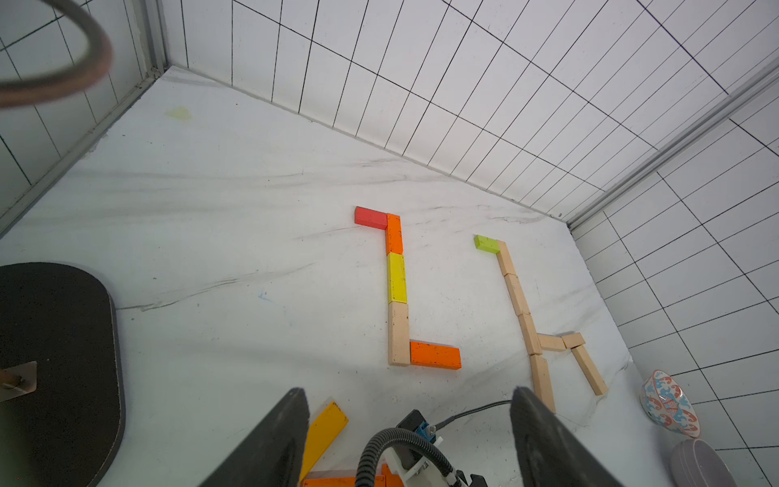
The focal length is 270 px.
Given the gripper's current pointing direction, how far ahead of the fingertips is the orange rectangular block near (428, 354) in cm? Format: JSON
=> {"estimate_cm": 23.9}
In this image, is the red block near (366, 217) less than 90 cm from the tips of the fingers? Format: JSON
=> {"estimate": true}
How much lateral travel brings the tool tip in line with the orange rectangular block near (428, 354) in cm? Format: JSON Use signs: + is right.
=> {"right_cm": 3.9}
